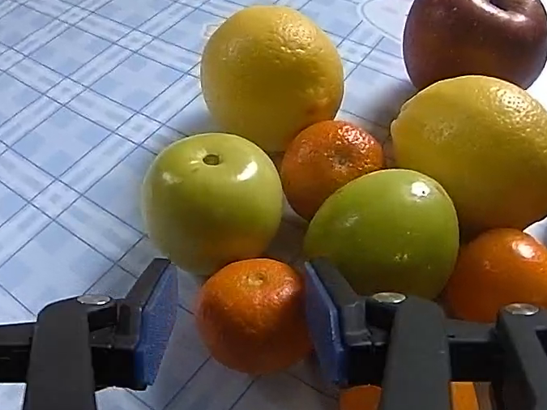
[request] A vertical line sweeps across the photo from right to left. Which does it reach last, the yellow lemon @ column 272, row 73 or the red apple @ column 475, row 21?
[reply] the yellow lemon
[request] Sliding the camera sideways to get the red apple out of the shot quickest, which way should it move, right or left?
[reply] left
